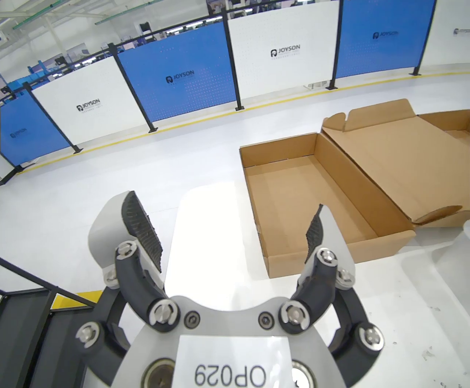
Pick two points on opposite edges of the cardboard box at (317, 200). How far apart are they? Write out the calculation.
Physical size: about 22.4 cm
Endpoints: (254, 214), (379, 188)
Size in the image = sqrt((379 - 254)^2 + (214 - 188)^2) = 128 px
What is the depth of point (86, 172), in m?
2.181
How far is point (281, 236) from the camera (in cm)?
32.5
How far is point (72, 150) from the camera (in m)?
2.816
